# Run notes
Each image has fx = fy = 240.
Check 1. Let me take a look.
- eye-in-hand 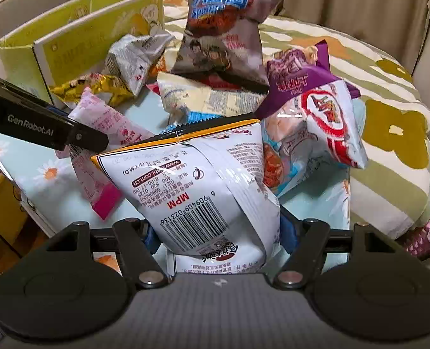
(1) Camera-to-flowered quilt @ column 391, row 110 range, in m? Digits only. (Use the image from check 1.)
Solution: 0.572
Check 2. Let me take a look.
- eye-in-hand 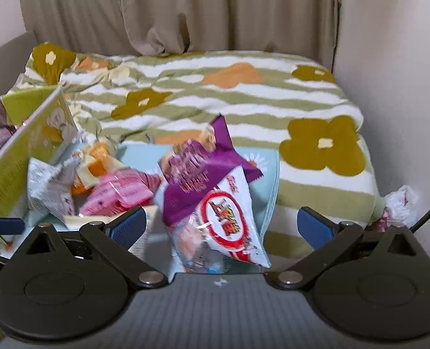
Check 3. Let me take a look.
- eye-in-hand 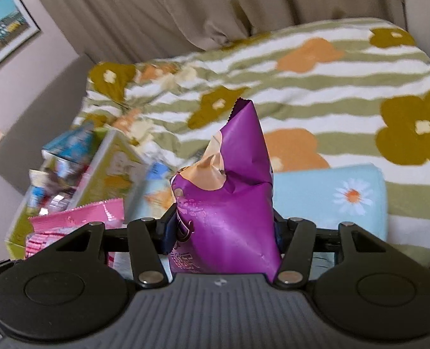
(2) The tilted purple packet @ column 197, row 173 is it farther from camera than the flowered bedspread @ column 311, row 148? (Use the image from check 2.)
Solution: nope
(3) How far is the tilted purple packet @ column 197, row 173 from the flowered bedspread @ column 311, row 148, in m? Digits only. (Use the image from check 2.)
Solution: 0.478
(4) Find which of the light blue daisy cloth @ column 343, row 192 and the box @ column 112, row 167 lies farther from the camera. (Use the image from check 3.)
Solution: box
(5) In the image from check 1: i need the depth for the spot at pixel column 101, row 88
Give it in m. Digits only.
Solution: 0.272
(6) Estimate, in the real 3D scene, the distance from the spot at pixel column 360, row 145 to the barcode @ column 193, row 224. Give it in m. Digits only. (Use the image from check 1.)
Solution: 0.148
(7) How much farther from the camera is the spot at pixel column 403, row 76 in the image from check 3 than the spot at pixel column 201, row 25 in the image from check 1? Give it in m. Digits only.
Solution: 0.325
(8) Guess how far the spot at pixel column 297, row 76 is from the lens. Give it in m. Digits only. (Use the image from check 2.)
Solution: 0.942
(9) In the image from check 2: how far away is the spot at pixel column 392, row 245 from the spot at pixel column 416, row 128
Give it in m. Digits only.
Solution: 0.742
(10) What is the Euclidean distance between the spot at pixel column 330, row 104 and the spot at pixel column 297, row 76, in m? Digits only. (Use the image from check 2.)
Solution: 0.251
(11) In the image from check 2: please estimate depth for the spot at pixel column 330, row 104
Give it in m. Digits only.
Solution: 0.774
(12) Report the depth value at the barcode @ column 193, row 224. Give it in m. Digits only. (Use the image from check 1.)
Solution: 0.101
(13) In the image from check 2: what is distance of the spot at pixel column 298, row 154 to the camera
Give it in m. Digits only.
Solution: 0.637
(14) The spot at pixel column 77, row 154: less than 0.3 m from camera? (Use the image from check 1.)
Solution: yep
